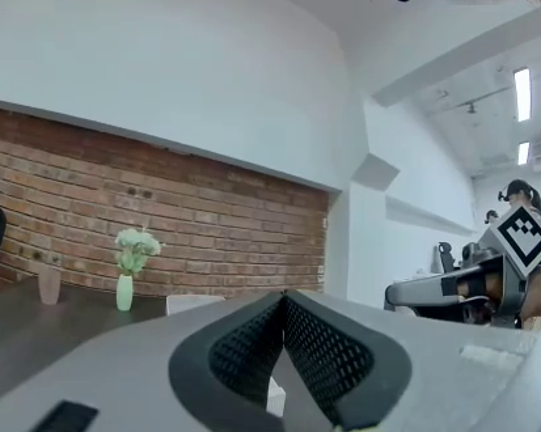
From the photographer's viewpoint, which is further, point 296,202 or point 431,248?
point 431,248

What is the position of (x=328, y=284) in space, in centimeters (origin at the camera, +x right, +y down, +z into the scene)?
(37.1, 46.0, 125.3)

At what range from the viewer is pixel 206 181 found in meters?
0.97

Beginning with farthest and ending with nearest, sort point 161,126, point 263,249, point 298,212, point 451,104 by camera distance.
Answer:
point 451,104 → point 298,212 → point 263,249 → point 161,126

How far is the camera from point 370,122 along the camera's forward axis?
111.1 cm

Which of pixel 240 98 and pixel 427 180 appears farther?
pixel 427 180

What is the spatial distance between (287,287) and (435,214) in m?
2.14

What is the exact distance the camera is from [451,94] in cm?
177.5

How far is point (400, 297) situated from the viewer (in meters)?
0.18

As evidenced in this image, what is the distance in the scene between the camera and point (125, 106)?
0.67m

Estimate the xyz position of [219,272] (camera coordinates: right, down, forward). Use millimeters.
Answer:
(-254, 286, 975)

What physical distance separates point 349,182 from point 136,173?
1194 mm

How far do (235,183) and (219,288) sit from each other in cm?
54.4

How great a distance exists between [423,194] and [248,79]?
2147 mm

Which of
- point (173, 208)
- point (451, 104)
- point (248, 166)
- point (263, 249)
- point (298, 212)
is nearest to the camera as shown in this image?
point (173, 208)

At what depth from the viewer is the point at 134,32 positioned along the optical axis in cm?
65.6

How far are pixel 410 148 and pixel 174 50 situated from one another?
2.35m

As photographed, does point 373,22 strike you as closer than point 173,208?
No

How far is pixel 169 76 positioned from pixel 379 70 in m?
1.43

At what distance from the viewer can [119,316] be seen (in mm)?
560

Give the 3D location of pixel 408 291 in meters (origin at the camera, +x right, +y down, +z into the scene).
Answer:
(0.145, 0.085, 0.181)

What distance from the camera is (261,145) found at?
0.97 m

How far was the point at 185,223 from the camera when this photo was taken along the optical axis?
914 millimetres
